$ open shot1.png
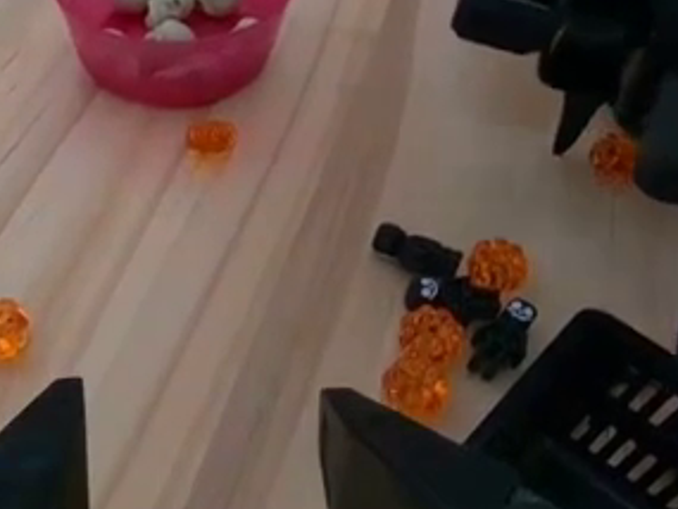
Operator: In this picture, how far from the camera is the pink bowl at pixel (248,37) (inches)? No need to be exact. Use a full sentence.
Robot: The range from the camera to the pink bowl at pixel (248,37) is 14 inches.
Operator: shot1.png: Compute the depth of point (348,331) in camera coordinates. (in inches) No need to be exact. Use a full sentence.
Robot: In camera coordinates, point (348,331) has a depth of 12 inches.
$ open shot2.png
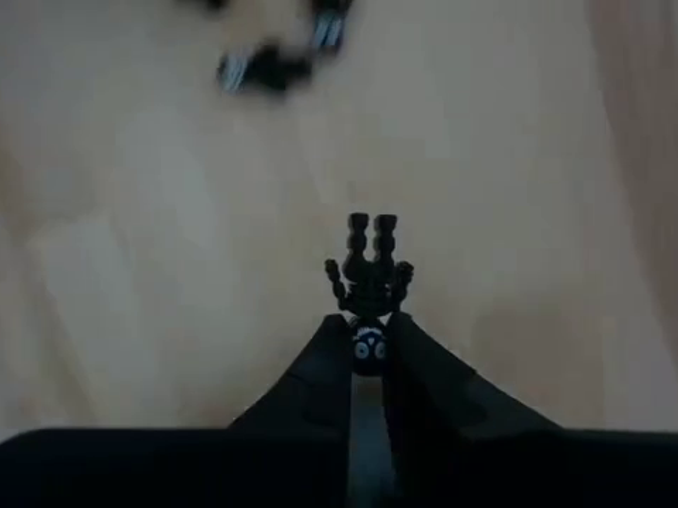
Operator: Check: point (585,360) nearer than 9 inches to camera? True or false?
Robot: true
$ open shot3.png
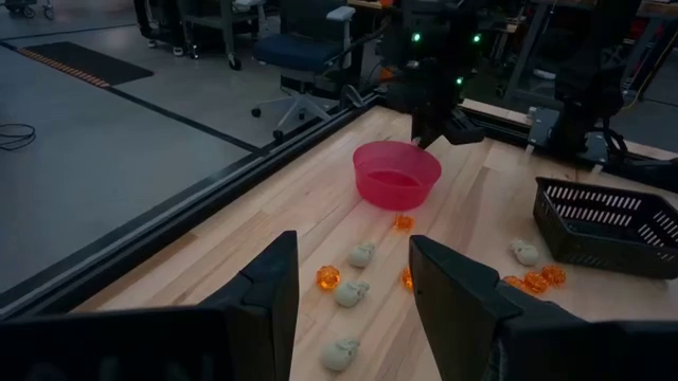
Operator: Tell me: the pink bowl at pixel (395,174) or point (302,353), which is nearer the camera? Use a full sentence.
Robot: Of the pink bowl at pixel (395,174) and point (302,353), the shallower in depth is point (302,353).
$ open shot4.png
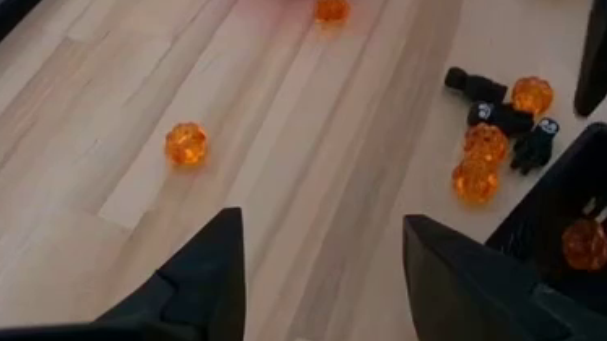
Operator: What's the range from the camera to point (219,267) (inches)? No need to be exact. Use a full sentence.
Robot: Point (219,267) appears at a camera distance of 3 inches.
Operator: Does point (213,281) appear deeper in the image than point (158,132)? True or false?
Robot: false
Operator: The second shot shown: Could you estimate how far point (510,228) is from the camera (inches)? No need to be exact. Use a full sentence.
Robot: Along the camera's viewing axis, point (510,228) is 7 inches out.
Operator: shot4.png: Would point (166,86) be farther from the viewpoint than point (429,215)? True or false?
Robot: true
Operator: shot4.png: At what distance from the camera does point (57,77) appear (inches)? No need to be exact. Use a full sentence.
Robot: The z-distance from the camera to point (57,77) is 13 inches.
